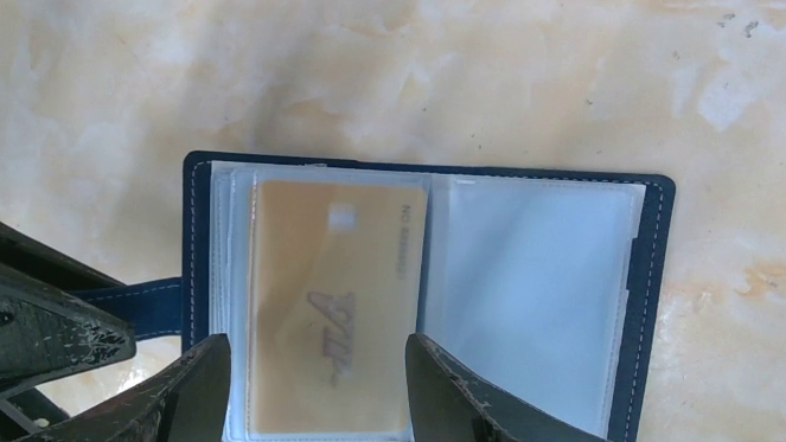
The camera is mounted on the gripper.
[request] Quick one: the thin credit card wider than 7.4 cm? True or false?
[reply] false
[request] Pretend the robot grabs the thin credit card and brings it to the card holder seen at (528, 247). Does the gripper carry it left or right in the frame?
[reply] right
